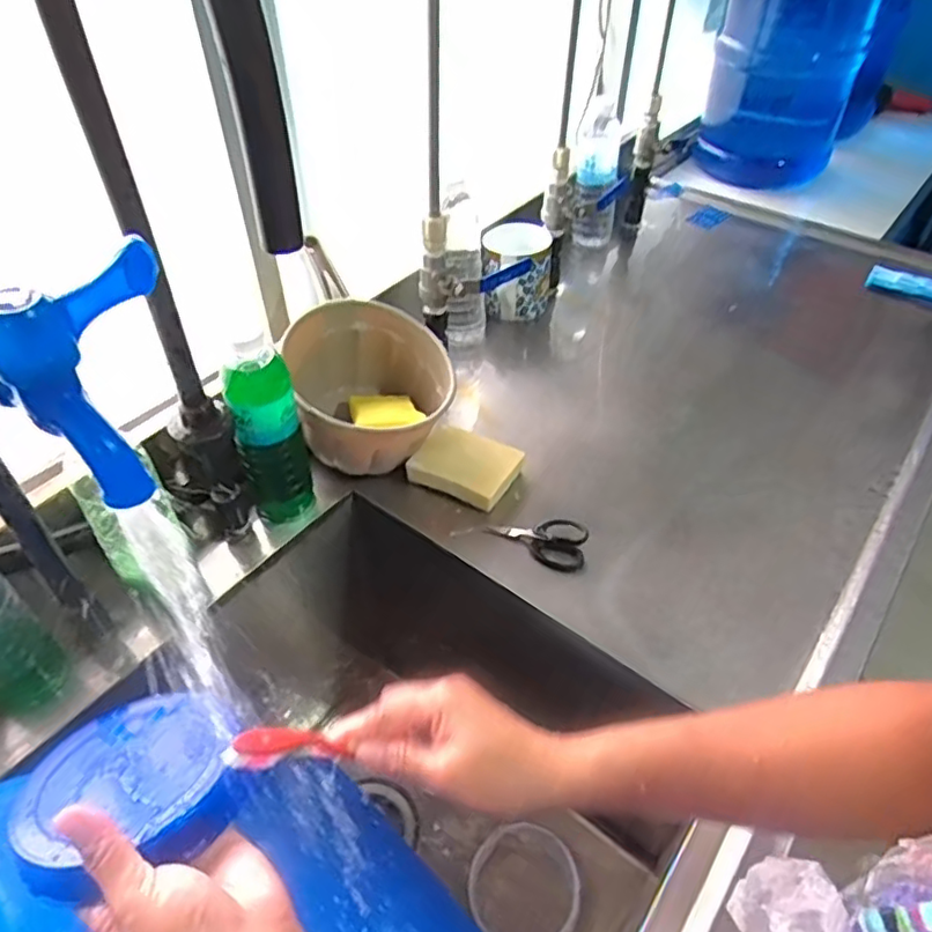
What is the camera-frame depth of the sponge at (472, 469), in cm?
70.9
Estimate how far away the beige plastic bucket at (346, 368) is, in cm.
71.8
